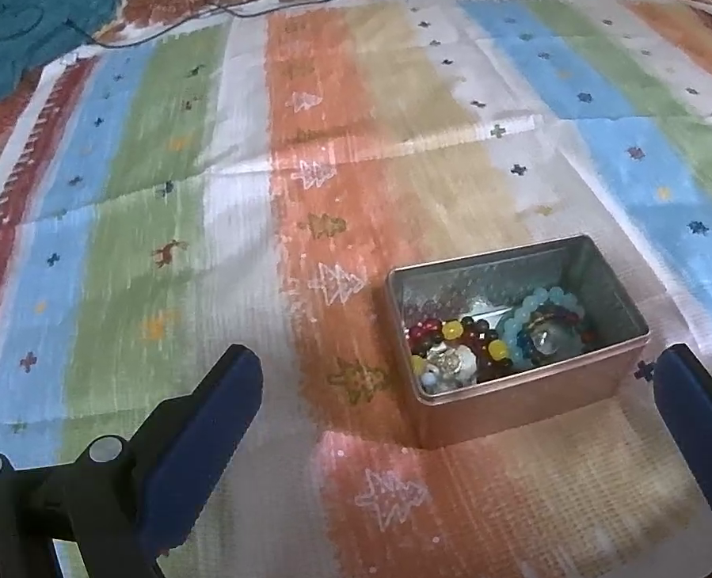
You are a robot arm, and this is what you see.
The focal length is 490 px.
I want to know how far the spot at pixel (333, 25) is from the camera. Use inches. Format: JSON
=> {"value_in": 25.3}
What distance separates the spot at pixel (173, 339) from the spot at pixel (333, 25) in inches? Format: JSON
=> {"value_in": 20.7}
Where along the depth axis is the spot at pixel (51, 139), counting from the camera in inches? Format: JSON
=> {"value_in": 21.0}
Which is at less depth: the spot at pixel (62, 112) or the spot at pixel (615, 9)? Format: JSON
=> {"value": "spot at pixel (62, 112)"}
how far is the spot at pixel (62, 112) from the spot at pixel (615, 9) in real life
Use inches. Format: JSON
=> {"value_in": 36.9}
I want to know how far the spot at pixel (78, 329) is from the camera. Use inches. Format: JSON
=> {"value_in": 14.0}
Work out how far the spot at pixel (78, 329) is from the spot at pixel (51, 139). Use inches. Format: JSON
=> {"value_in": 13.2}
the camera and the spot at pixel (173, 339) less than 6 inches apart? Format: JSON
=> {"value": false}
